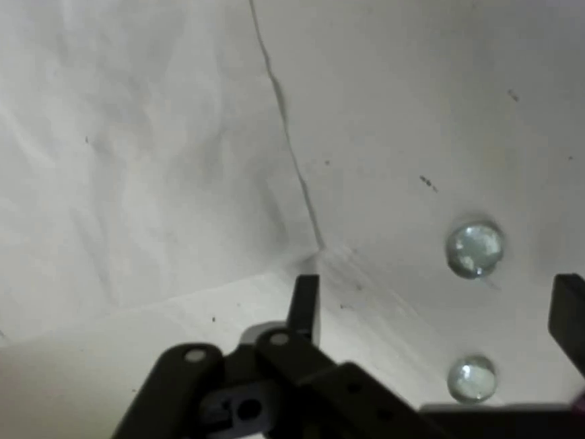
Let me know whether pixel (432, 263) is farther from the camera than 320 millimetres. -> Nope
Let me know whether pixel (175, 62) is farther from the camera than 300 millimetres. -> Nope
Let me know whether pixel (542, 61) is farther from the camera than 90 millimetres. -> Yep
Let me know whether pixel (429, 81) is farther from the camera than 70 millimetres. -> Yep
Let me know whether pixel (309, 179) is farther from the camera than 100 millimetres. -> Yep
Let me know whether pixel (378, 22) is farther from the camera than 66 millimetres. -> Yep
